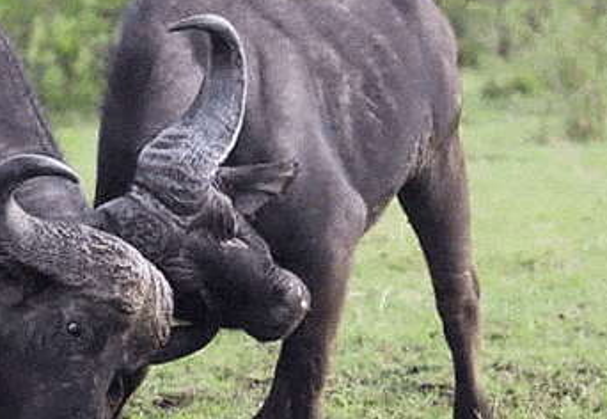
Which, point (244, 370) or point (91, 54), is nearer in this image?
point (244, 370)

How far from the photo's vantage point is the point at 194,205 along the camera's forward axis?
1378 cm

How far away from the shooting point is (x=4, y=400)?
14.2 m

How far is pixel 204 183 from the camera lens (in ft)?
45.1

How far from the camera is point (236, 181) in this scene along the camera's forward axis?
1422cm

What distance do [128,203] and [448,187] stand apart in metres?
3.49

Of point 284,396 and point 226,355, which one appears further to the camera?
point 226,355

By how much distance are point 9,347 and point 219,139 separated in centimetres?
100

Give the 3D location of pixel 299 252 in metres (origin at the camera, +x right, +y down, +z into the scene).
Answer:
(-0.02, 0.16, 15.07)

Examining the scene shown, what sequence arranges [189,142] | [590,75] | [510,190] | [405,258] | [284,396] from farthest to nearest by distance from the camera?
[590,75], [510,190], [405,258], [284,396], [189,142]

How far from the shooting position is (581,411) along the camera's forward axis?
1742 centimetres

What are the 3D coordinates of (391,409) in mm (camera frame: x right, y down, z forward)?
(375, 851, 17819)

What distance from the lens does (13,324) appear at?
45.9ft

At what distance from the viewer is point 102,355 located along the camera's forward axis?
1384cm

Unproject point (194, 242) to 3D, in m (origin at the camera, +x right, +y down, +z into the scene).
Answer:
(-0.37, 0.11, 13.97)

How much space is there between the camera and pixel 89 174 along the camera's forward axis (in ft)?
101

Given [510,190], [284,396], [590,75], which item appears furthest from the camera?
[590,75]

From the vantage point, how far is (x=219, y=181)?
1412cm

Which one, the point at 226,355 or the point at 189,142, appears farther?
the point at 226,355

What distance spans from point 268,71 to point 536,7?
29.9 m

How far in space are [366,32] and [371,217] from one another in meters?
0.79

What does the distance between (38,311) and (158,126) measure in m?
1.25

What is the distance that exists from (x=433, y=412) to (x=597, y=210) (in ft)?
32.8
